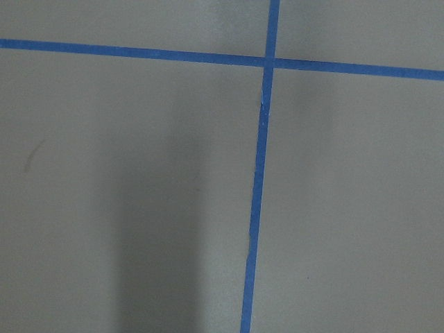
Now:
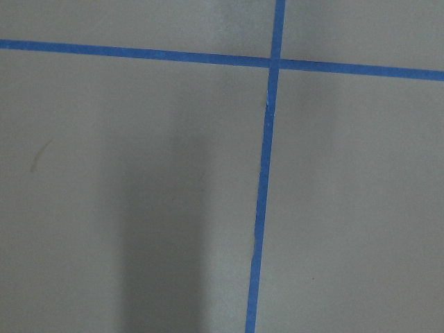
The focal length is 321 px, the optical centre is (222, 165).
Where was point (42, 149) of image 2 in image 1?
[36, 149]
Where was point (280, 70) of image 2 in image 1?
[275, 69]
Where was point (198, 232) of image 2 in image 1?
[192, 232]
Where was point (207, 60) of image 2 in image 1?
[202, 59]
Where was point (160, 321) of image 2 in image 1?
[155, 321]
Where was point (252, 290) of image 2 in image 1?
[247, 289]
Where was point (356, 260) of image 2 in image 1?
[350, 259]
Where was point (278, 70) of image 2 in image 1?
[273, 69]
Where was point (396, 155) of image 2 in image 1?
[390, 154]
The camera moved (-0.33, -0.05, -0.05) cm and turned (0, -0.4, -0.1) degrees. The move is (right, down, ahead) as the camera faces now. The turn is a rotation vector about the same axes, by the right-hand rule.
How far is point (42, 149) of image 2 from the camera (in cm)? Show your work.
Match in image 1: (36, 149)
Lens distortion: small
With the camera's turn undone = (36, 149) rotated by (0, 0.4, 0.1) degrees = (39, 149)
Disparity in x = 39 − 42 = -3 px, too small to triangulate
Estimated depth ≈ 34.8 cm
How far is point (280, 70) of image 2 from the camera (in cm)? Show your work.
Match in image 1: (275, 69)
Lens distortion: small
With the camera's turn undone = (275, 69) rotated by (0, 0.4, 0.1) degrees = (277, 69)
Disparity in x = 277 − 280 = -3 px, too small to triangulate
Estimated depth ≈ 33.7 cm
